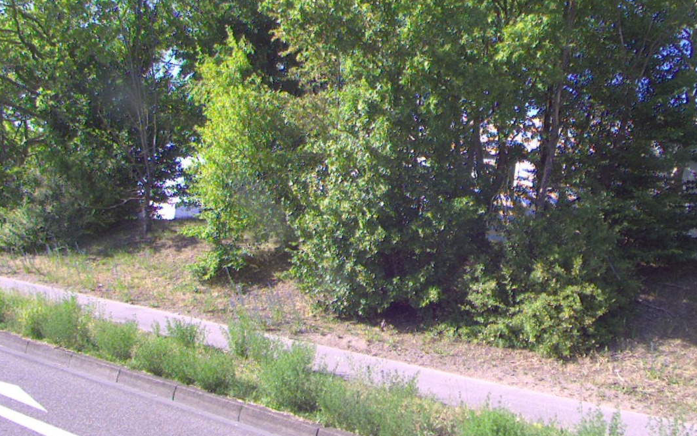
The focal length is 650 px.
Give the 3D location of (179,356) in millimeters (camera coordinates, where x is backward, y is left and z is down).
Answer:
(-8346, 2137, 1694)

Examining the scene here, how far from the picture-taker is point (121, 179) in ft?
74.7

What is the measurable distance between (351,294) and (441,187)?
8.23ft

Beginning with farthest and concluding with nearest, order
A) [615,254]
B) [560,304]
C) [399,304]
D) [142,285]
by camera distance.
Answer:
[142,285], [399,304], [615,254], [560,304]

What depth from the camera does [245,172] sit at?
1661 centimetres

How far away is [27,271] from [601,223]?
1467cm

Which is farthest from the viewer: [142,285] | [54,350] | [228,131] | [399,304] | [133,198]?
[133,198]

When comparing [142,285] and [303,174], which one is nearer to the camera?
[303,174]

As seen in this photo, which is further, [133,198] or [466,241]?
[133,198]

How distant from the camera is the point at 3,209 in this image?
2262 cm

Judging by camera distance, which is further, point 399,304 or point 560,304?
point 399,304

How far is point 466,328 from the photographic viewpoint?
36.4 feet

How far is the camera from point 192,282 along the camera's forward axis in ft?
52.0

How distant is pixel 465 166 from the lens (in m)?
14.0

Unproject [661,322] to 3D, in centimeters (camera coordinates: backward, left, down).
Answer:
(-1060, -538, 170)

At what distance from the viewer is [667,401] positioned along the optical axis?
8.22 m

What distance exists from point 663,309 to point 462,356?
150 inches

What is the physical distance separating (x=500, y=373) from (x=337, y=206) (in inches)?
165

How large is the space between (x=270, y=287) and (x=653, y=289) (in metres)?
7.36

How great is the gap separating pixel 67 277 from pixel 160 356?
10570mm

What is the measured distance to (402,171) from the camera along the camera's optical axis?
11671mm

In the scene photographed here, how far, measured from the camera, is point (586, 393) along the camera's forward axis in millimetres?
8675

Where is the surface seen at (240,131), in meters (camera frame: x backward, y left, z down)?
(-14.12, 2.23, -1.72)
